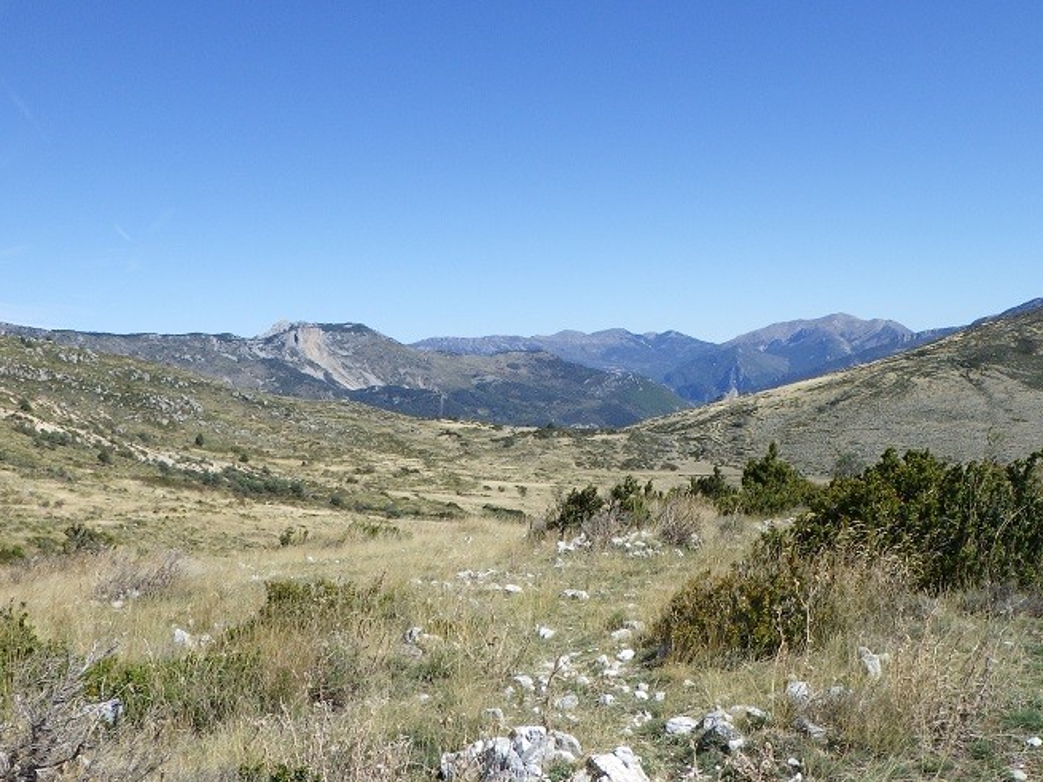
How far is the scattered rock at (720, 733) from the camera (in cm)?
390.2
